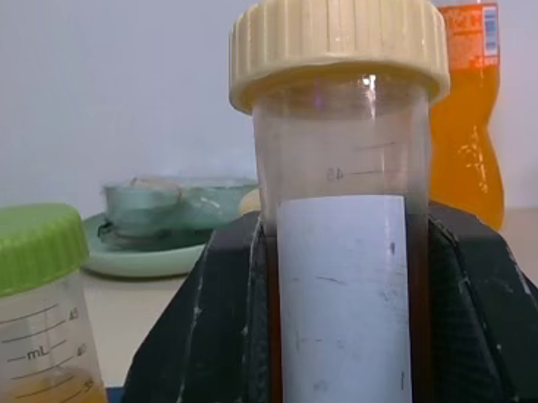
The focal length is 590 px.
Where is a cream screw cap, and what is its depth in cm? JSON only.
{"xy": [337, 22], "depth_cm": 7.6}
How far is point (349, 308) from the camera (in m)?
0.074
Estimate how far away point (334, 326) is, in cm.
7.4
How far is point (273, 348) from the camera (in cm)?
8.0
